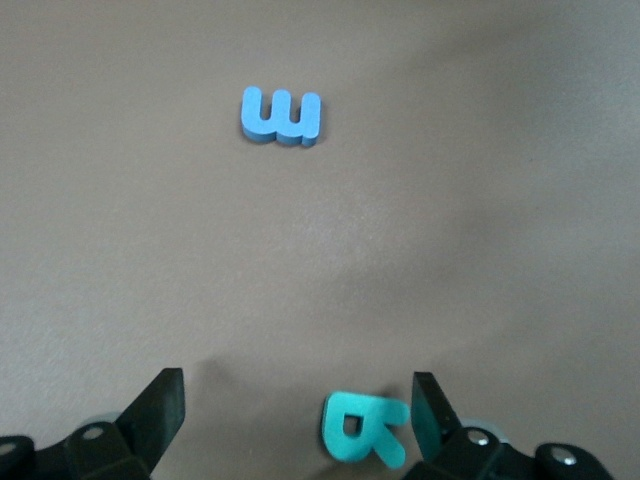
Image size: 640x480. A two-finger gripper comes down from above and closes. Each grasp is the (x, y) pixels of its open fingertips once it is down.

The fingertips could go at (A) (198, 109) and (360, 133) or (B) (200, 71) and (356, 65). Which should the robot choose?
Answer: A

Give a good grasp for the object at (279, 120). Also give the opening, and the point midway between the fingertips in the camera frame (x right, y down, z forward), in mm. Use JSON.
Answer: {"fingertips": [[205, 115], [354, 125]], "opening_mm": 70, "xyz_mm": [-20, -59, 184]}

